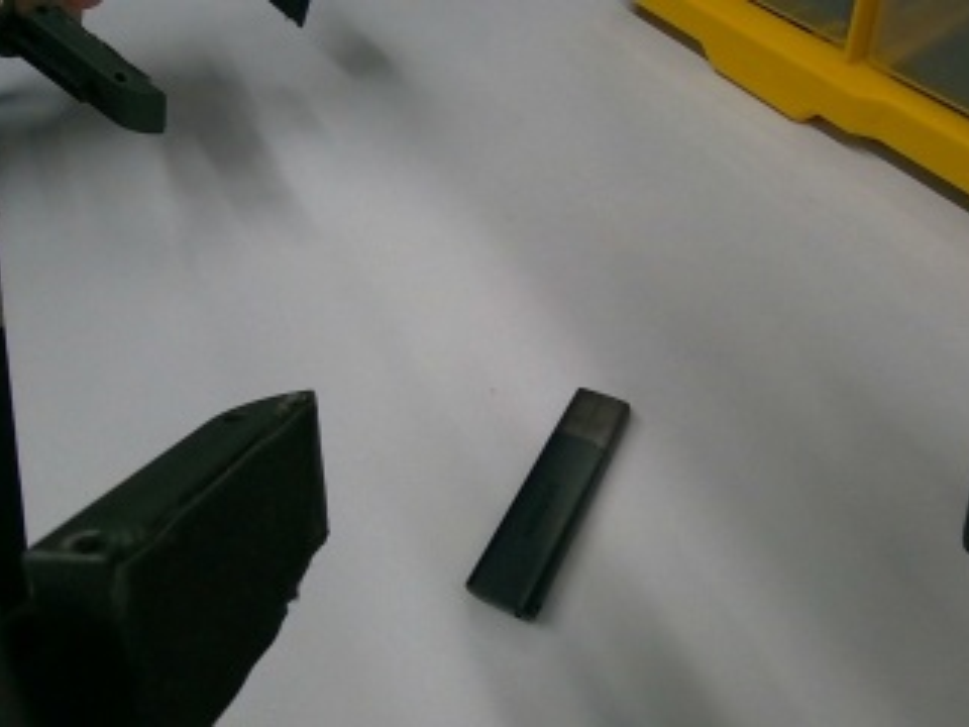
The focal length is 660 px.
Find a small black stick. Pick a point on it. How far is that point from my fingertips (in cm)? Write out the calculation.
Where the fingertips would meet: at (629, 401), depth ≈ 11.2 cm
Small black stick: at (552, 501), depth ≈ 16.4 cm
Forward = object depth − fingertip depth = 16.4 − 11.2 = 5.2 cm
Right of the fingertips ≈ -1.5 cm
Down from the fingertips ≈ 2.8 cm
Distance = √(forward² + right² + down²) = √(5.2² + (-1.5)² + 2.8²) = 6.1 cm
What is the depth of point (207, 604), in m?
0.064
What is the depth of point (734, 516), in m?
0.165
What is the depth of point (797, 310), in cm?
19.9
